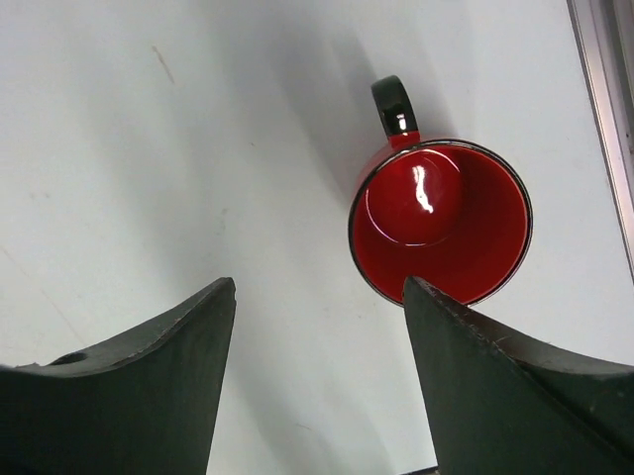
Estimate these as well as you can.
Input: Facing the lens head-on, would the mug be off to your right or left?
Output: left
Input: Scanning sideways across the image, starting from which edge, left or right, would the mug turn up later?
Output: left
